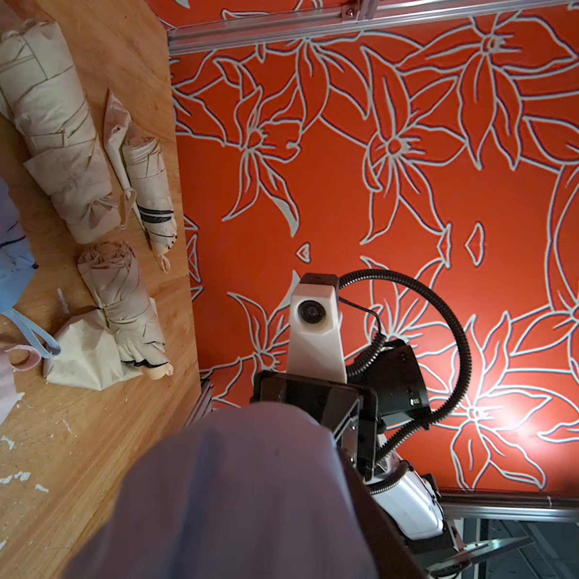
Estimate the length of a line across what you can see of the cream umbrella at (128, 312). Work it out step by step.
Real span ~ 18.2 cm
Opposite edges: (99, 243), (156, 378)
Apparent span = sqrt((156 - 99)**2 + (378 - 243)**2) = 147 px
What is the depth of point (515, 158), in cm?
66.4
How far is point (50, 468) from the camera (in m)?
0.30
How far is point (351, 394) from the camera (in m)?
0.25
